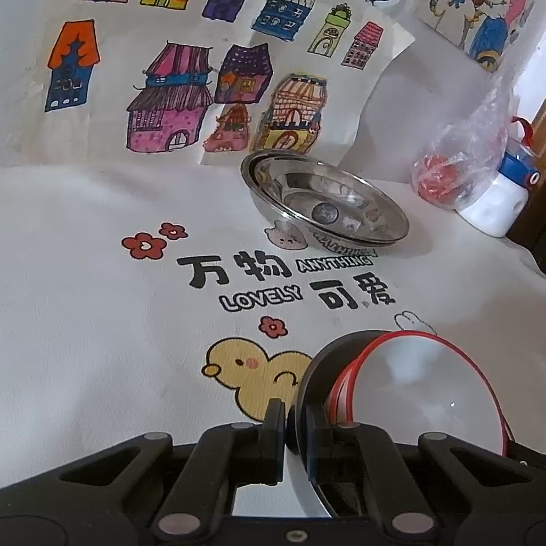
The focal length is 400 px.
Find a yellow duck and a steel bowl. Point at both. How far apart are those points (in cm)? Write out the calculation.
Yellow duck: at (240, 365), depth ≈ 22.2 cm
Steel bowl: at (341, 214), depth ≈ 39.3 cm
Difference across the image ≈ 15.0 cm
Depth difference = 39.3 - 22.2 = 17.1 cm
Distance = √(difference across the image² + depth difference²) = √(15.0² + 17.1²) = 22.7 cm
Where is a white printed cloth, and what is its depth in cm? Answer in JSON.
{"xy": [107, 305], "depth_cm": 21.3}
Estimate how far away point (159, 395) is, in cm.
18.8
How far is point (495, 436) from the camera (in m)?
0.16
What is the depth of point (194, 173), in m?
0.36
